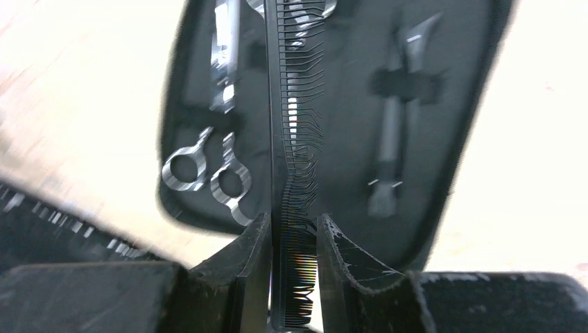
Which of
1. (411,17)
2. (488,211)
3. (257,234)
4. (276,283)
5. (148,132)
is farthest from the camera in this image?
(488,211)

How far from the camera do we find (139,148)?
0.21 m

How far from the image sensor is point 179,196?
0.21m

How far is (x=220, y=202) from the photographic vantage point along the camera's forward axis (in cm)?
21.2

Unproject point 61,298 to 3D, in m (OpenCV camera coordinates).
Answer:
(-0.025, 0.013, 0.031)

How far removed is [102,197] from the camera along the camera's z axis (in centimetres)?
21.3

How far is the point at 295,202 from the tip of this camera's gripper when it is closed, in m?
0.01

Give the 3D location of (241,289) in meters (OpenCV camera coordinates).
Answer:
(-0.012, 0.024, 0.062)

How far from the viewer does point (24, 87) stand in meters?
0.20

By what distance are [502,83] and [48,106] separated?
319mm

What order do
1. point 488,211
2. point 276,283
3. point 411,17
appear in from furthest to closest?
point 488,211 > point 411,17 > point 276,283

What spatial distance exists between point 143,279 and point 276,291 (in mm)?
135

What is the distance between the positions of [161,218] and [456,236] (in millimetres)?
227

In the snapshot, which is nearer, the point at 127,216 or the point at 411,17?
the point at 411,17

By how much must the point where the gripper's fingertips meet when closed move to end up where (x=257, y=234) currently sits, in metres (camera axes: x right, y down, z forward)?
(-0.013, -0.003, -0.041)

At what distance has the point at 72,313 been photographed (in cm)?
3.0

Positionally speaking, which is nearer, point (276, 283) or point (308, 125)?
point (276, 283)

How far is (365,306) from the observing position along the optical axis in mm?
46

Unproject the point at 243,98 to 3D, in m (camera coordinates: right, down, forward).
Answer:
(-0.038, -0.048, 0.201)

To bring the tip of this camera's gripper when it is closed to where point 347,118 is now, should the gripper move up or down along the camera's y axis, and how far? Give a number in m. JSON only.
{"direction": "up", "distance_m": 0.061}

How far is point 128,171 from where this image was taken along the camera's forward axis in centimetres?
21.1

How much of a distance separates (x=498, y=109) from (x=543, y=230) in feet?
0.36

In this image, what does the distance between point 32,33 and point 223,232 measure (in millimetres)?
178

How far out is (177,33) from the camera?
0.20 metres

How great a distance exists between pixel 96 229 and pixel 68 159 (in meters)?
0.05

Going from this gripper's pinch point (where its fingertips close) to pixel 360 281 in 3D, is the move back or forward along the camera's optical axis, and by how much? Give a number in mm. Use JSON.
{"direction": "back", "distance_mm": 80}

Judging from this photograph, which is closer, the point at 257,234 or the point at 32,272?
the point at 32,272
